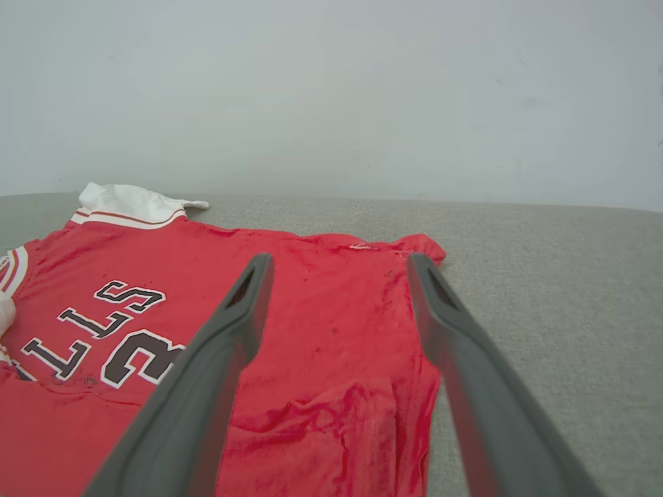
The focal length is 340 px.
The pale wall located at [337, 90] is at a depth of 50.4 cm.
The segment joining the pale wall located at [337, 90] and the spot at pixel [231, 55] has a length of 16.8 cm.
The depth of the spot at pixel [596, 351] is 21.9 cm.
